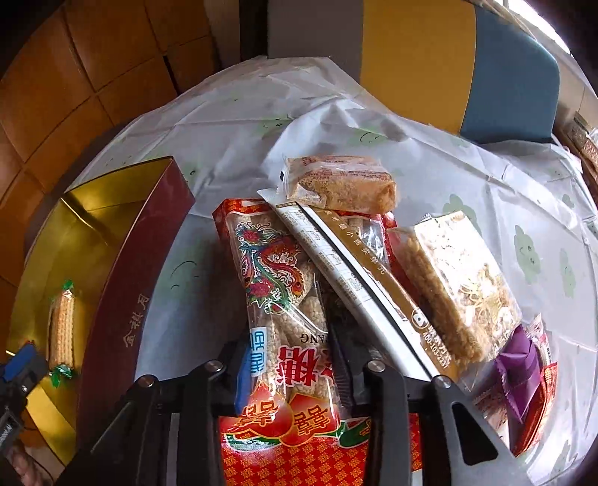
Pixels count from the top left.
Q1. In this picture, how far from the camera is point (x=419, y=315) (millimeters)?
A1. 102 millimeters

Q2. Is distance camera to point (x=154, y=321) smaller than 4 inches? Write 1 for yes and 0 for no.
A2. 0

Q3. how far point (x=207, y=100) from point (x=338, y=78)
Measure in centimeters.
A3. 37.6 centimeters

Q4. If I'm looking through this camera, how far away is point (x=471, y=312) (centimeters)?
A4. 9.7 centimeters

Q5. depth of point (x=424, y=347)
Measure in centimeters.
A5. 9.3 centimeters

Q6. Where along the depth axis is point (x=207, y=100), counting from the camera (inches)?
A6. 14.0 inches

